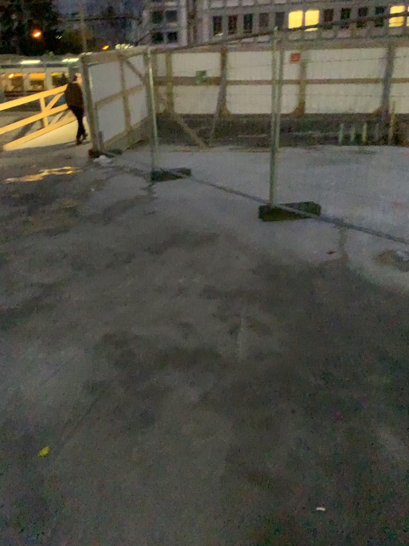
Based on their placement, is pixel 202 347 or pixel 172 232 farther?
pixel 172 232

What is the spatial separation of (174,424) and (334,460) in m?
0.72

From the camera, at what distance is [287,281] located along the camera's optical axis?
3549 mm

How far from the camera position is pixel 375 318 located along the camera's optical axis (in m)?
3.00

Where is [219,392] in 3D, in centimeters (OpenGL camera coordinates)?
(8, -64, -232)

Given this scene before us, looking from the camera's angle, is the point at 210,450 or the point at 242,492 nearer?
the point at 242,492

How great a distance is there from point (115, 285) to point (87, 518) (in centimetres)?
204

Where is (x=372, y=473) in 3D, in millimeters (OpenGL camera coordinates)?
(686, -836, -1826)

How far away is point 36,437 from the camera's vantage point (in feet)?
6.72

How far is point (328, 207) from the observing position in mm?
4734

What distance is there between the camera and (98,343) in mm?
2764

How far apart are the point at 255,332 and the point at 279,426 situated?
830mm

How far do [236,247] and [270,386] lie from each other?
6.78ft

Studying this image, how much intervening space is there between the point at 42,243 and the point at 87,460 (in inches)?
117

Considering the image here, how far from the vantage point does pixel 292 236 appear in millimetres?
4492

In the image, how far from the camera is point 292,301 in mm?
3250

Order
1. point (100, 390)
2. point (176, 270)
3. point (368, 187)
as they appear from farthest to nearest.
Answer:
point (368, 187) → point (176, 270) → point (100, 390)

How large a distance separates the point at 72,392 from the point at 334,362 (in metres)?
1.44

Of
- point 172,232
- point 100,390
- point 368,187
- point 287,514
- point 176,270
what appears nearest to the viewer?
point 287,514

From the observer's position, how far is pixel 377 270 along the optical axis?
145 inches

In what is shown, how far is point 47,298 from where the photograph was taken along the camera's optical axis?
334 cm

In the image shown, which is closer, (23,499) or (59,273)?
(23,499)

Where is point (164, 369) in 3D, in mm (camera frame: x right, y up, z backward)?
(-221, -568, -2510)
